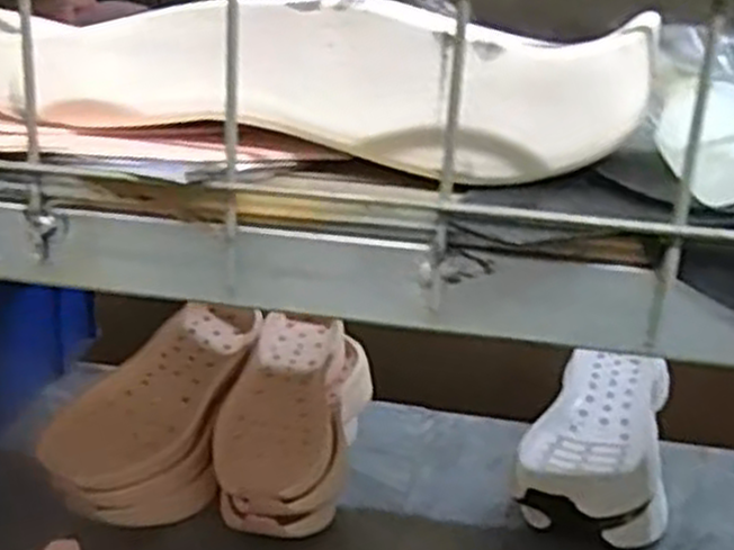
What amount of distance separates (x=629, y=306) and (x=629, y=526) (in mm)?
564

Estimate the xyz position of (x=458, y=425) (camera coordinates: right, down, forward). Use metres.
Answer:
(0.099, 0.165, 0.988)

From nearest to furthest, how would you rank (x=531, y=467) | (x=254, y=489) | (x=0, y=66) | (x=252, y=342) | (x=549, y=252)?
(x=549, y=252)
(x=0, y=66)
(x=254, y=489)
(x=531, y=467)
(x=252, y=342)

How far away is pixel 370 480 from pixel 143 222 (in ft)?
2.03

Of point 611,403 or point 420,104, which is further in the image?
point 611,403

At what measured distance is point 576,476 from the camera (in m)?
0.80

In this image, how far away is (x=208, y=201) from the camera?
0.29 meters

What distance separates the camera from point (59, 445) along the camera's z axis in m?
0.74

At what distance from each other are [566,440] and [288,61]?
0.64m

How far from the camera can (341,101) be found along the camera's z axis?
301mm

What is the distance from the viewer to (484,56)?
28.4 cm

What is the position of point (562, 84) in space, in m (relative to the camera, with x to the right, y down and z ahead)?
(0.062, -0.060, 0.291)

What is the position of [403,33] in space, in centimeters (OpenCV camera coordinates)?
(1.1, -7.6, 28.5)

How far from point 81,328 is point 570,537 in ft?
2.15

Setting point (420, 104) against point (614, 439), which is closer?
point (420, 104)

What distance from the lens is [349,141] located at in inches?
12.07

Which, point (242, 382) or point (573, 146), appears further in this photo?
point (242, 382)

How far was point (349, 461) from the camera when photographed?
89.0 cm

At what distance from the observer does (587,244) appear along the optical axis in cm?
27.8

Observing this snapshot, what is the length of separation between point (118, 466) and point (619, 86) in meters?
0.57

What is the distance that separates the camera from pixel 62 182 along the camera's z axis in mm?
296

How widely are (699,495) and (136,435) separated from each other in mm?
538

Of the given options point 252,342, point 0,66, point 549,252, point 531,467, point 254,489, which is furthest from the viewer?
point 252,342
